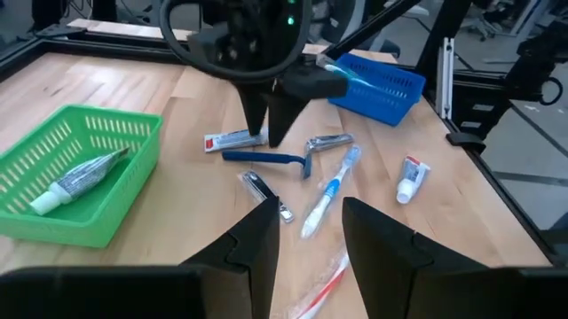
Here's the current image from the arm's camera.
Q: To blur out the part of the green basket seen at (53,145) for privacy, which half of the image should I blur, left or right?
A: left
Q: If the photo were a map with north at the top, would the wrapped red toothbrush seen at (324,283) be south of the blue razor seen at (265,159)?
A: yes
